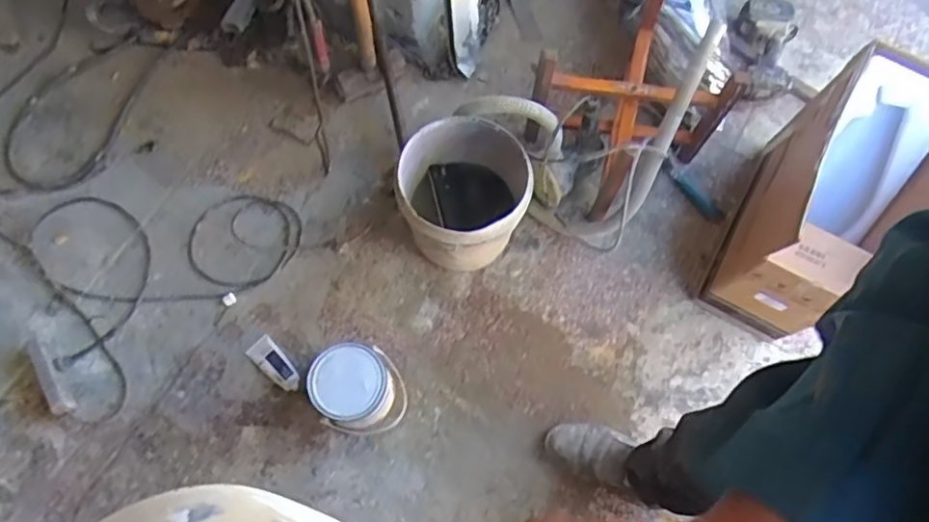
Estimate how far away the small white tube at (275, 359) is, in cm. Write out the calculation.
Edge pixels: (255, 342), (298, 389)
Real span ≈ 13.5 cm
Apparent span = √((298 − 255)² + (389 − 342)²) = 64 px
Focal length ≈ 640 px
Depth = focal length × real span / apparent span = 640 × 13.5 / 64 = 135.0 cm
